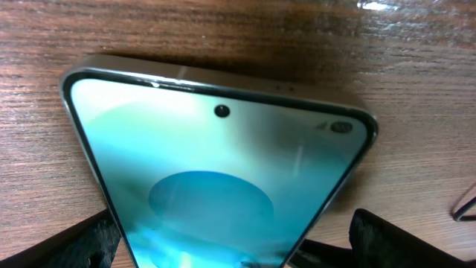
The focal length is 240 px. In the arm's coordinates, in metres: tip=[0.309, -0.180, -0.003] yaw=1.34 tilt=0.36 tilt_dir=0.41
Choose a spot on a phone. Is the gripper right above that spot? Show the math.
Phone: pixel (225, 152)
Spot straight below the gripper: (235, 220)
Gap right in the image ≈ -0.004 m
Gap up in the image ≈ 0.041 m
Image right, in the arm's axes = (cos(yaw), sin(yaw)) = (cos(1.34), sin(1.34)) = (0.229, 0.973)
Image up, in the arm's axes = (-sin(yaw), cos(yaw)) = (-0.973, 0.229)
Move = gap right · image right + gap up · image up = -0.004 · (0.229, 0.973) + 0.041 · (-0.973, 0.229) = (-0.041, 0.005) m
New position = tip + move = (0.309, -0.180) + (-0.041, 0.005) = (0.268, -0.175) m
Length of the move = √((-0.041)² + 0.005²) = 0.041 m
Lined up (within 0.02 m)? 0.041 ≥ 0.02, so no
